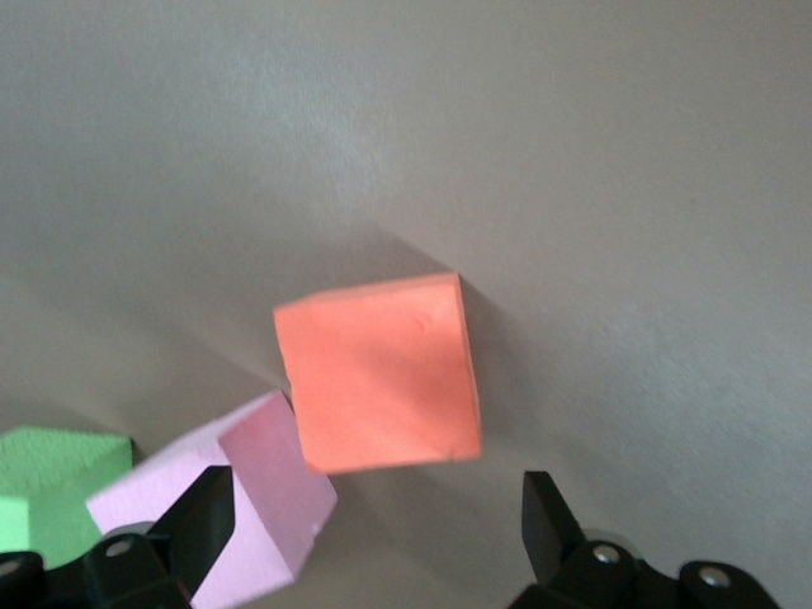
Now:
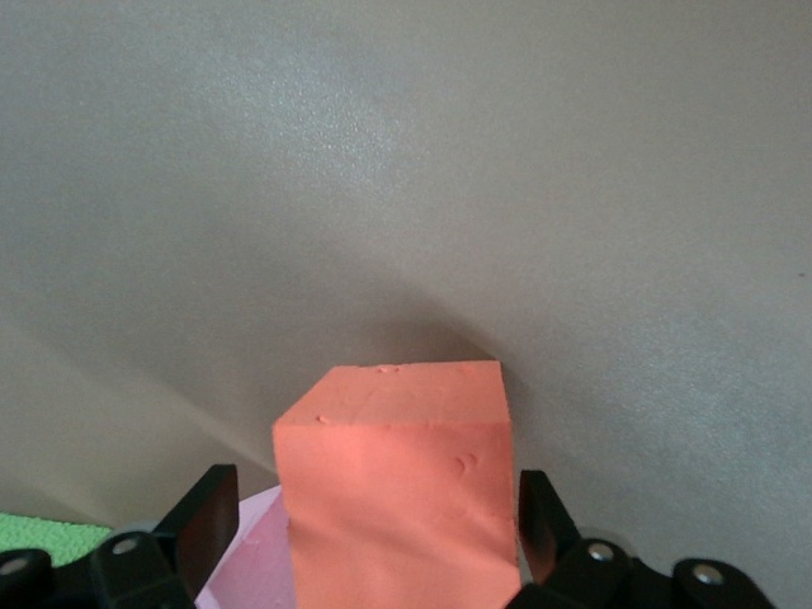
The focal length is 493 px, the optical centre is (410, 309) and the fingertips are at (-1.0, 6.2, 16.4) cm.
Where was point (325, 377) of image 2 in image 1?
[311, 294]
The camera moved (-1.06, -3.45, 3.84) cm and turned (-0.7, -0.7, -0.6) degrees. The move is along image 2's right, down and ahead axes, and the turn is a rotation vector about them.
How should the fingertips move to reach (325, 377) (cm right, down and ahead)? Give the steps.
Same point in image 1: (311, 294)
Lens distortion: small
Without the rotation = (311, 294) rotated by (0.7, 0.7, 0.6) degrees = (317, 287)
Parallax in y = 287 − 377 = -90 px
Pixels from centre = 287 − 309 = -22 px
Depth = (focal length × move down − pixels from centre × move ahead) / parallax = (493 × (-3.45) − (-22) × 3.84) / (-90) = (-1700.85 − (-84.48)) / (-90) = -1616.37 / (-90) = 18.0 cm
Right of the camera = (x − centre x) × depth / focal length = (325 − 410) × 18.0 / 493 = -3.1 cm
Down from the camera = (y − centre y) × depth / focal length = (377 − 309) × 18.0 / 493 = 2.5 cm
From the fingertips = (right, down, depth) − fingertips = (-3.1, 2.5, 18.0) − (-1.0, 6.2, 16.4) = (-2.1, -3.7, 1.6) cm
Would the fingertips close on that exact spot? no
